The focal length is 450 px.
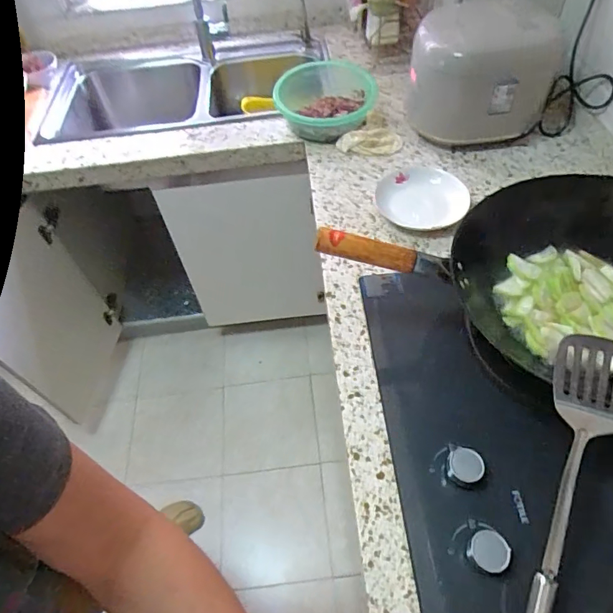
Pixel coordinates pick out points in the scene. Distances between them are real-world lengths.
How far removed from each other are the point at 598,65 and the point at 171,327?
4.631 feet

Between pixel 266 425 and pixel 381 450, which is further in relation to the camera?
pixel 266 425

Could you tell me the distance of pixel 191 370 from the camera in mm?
1528

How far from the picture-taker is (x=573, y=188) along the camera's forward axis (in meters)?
0.632

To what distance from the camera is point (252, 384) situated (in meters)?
1.492

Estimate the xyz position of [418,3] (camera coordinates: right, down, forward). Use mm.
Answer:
(260, -702, 1039)

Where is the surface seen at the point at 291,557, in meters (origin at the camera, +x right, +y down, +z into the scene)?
(-0.040, 0.683, 1.223)

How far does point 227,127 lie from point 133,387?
87.9 centimetres

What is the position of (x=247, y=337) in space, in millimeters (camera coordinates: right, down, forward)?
(-216, 112, 1626)

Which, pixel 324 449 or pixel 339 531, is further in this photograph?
pixel 324 449

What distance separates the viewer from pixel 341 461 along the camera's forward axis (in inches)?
52.60

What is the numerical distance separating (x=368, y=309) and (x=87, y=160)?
2.415 feet

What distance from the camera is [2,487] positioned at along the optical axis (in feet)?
0.840

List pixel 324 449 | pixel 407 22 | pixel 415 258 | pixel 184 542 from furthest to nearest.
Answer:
pixel 324 449
pixel 407 22
pixel 415 258
pixel 184 542

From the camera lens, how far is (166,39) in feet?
4.158

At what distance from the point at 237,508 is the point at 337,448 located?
13.38 inches

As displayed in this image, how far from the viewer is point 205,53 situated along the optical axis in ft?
4.077

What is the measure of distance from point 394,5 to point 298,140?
1.420ft

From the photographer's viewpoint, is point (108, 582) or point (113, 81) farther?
point (113, 81)

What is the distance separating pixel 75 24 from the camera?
127.5 centimetres

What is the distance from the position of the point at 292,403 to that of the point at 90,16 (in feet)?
4.211

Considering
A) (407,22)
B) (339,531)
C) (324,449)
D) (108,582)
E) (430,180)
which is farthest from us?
(324,449)

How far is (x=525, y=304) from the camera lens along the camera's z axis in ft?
1.943
